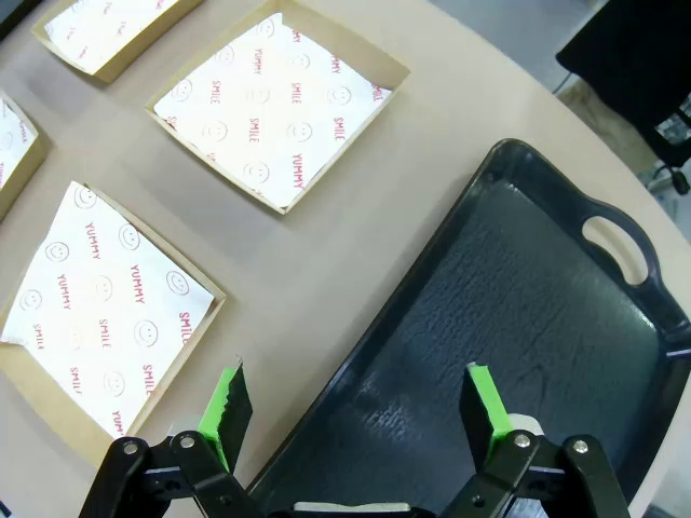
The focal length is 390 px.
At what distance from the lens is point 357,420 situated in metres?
0.238

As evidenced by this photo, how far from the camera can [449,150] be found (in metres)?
0.286

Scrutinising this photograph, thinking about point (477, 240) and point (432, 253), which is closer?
point (432, 253)

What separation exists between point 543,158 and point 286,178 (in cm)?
19.2

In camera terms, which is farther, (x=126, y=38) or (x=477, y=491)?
(x=126, y=38)

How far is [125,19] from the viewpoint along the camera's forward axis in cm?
27.2

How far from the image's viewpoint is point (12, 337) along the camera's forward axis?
8.41 inches

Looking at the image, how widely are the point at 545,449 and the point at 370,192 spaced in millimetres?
213

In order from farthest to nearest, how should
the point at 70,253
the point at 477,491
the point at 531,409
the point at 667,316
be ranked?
the point at 667,316, the point at 531,409, the point at 70,253, the point at 477,491

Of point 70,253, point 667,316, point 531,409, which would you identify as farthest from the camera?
point 667,316

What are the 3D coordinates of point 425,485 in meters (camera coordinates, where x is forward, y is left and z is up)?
(0.236, -0.055, -0.149)

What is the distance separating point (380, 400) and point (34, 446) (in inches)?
10.54

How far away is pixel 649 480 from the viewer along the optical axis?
0.263 meters

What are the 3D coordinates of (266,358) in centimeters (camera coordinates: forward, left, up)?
(24.5, 5.2, -5.9)

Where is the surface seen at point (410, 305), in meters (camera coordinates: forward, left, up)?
(0.254, -0.042, -0.025)

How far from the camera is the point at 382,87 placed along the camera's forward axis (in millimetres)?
287

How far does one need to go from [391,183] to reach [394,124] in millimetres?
50

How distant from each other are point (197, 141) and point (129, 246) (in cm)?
8.8

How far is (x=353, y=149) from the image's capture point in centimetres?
27.6

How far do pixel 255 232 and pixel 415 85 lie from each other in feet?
0.573

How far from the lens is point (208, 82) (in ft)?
0.822

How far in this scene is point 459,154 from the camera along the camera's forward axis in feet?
0.940

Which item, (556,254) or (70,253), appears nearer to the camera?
(70,253)
